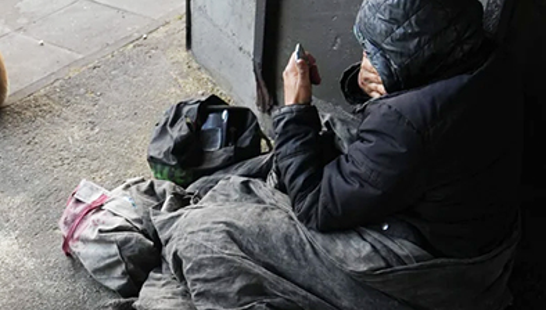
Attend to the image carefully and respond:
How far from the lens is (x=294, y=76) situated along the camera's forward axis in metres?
2.69

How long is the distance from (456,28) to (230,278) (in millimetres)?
1070

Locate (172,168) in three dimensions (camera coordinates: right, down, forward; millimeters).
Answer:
(-474, 62, 3426)

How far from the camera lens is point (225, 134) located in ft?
11.3

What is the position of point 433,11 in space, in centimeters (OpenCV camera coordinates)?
(44, -40, 216)

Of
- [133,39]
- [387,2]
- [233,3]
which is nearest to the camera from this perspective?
[387,2]

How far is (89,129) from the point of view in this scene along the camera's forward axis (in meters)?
4.25

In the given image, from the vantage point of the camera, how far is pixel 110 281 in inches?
120

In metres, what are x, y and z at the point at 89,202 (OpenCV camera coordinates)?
(-0.85, 0.22, 3.33)

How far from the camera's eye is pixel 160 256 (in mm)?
3085

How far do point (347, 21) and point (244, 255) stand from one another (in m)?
1.40

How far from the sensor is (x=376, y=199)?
225 cm

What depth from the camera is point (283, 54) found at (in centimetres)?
389

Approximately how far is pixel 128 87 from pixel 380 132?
2.81 meters

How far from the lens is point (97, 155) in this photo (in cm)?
400

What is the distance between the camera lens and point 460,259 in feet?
7.75

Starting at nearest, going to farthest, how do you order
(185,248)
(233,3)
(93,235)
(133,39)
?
(185,248) < (93,235) < (233,3) < (133,39)

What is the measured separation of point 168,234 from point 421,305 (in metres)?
1.03

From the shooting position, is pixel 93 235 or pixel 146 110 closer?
pixel 93 235

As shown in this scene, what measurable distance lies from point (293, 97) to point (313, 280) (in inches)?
26.1

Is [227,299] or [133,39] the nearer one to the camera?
[227,299]

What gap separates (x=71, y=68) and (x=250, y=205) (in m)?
2.73
